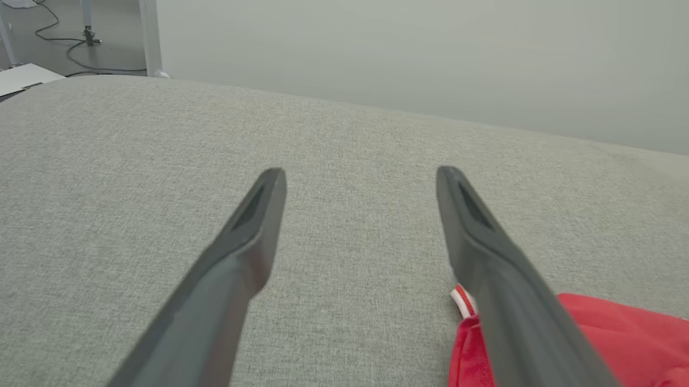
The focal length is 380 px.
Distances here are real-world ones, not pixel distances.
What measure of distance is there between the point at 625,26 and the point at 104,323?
0.720m

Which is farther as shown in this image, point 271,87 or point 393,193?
point 271,87

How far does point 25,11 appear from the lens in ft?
4.157

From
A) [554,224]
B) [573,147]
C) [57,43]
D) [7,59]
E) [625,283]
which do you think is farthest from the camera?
[57,43]

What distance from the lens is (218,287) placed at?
0.074 m

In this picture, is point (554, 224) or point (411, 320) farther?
point (554, 224)

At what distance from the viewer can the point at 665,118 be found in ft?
2.070

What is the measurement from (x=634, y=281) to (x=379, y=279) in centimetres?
18.5

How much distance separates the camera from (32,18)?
123.7 centimetres

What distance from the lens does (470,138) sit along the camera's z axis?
1.303 feet

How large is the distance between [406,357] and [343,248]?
0.073 m

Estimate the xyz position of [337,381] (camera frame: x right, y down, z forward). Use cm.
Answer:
(-0.3, 8.8, 18.7)

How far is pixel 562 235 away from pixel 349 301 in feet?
0.588

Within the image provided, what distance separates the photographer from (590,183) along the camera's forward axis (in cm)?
36.1

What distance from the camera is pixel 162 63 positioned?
2.050 ft

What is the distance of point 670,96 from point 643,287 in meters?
0.535

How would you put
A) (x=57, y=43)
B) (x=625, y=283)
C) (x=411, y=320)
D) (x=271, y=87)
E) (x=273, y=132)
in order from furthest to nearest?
(x=57, y=43) > (x=271, y=87) > (x=273, y=132) > (x=625, y=283) > (x=411, y=320)

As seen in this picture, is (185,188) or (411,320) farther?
(185,188)

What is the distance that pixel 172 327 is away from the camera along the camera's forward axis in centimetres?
6.6

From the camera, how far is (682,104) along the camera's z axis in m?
0.615

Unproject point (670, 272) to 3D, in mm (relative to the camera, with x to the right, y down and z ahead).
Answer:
(241, 59, 278)

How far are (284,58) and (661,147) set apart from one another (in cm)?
69.5

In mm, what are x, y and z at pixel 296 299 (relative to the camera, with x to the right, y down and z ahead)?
(-26, 57, 213)
